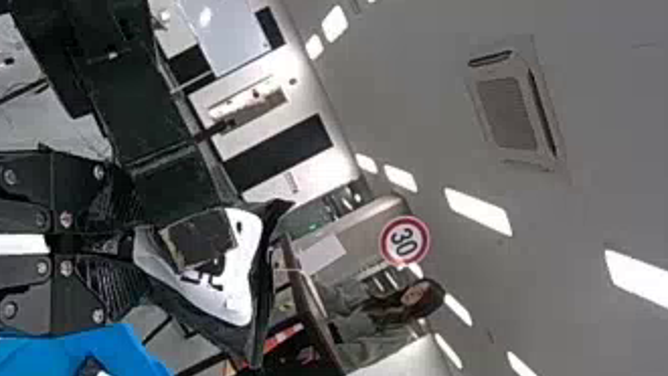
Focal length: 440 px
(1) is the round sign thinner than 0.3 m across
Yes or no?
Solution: No
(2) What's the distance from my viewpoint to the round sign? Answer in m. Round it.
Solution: Approximately 3.9 m
